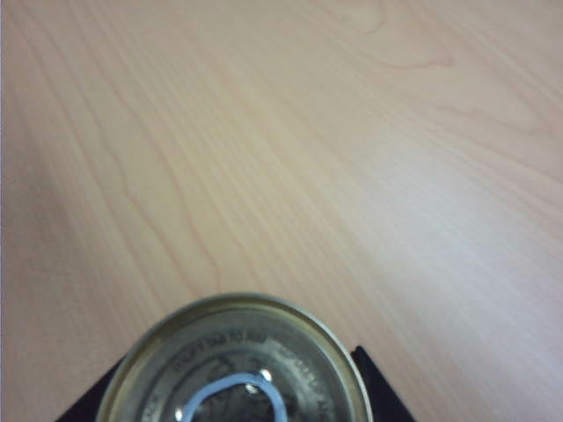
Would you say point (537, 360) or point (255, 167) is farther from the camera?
Seen from the camera, of point (537, 360) and point (255, 167) the further one is point (255, 167).
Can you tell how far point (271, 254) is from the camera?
From where the picture was taken, point (271, 254) is about 8 inches away.
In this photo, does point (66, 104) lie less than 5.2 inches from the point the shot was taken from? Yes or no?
no
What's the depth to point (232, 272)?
Relative to the camera, point (232, 272) sits at a depth of 8 inches.
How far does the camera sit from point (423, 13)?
Point (423, 13) appears at a camera distance of 11 inches.
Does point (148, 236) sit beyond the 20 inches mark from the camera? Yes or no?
no
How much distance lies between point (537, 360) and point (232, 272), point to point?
The segment joining point (537, 360) and point (232, 272) has a length of 5 inches.
